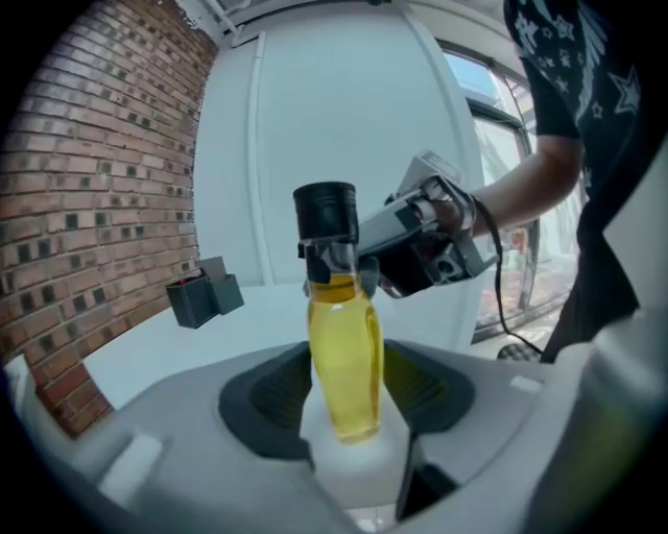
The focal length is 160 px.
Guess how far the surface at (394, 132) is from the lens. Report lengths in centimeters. Roughly 49.7 cm
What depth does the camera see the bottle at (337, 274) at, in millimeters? Roughly 73 mm
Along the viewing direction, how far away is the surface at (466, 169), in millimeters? Roughly 449 mm
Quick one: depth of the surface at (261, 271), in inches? Roughly 24.2 in
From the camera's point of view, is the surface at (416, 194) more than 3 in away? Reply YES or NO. YES
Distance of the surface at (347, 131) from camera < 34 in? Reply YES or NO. YES
